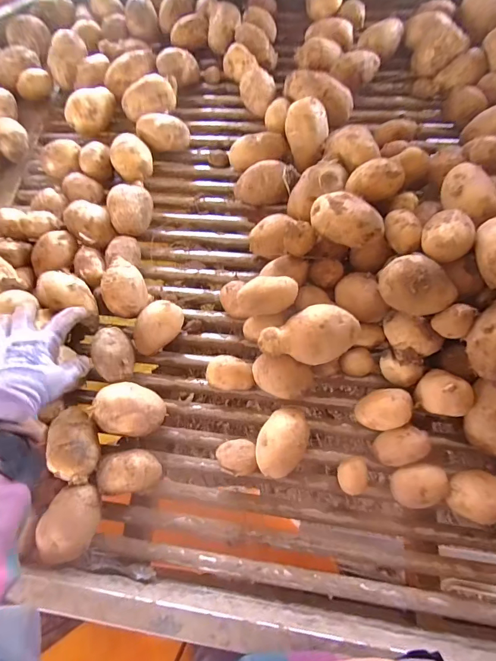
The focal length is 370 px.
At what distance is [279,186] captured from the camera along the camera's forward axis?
50.0 cm

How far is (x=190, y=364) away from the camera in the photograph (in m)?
0.469

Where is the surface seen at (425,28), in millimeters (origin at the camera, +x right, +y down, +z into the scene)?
(269, -457, 564)

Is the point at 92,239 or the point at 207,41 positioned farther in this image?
the point at 207,41

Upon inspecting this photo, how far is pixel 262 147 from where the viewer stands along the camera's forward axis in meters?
0.532

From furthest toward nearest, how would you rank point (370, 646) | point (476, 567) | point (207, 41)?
point (207, 41) → point (476, 567) → point (370, 646)

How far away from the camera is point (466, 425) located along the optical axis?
1.278 ft

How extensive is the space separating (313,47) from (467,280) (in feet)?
1.470

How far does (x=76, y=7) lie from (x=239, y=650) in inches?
39.68

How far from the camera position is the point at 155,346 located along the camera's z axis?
44.6cm

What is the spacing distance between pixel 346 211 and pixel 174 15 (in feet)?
1.814

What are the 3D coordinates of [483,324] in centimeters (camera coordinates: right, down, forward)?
(22.4, -0.5, 35.5)

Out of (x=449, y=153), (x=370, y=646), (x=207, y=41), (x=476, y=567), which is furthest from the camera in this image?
(x=207, y=41)

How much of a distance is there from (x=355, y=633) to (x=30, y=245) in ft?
1.929

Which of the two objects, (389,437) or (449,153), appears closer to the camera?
(389,437)

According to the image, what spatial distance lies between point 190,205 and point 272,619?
511 millimetres

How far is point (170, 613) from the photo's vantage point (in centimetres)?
33.1

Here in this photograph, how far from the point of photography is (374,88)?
59.8cm

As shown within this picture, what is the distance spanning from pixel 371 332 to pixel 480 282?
119 millimetres

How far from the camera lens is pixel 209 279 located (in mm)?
516

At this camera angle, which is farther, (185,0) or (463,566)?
(185,0)

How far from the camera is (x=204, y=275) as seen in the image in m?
0.516

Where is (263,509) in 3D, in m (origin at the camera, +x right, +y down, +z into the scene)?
(0.017, 0.193, 0.402)
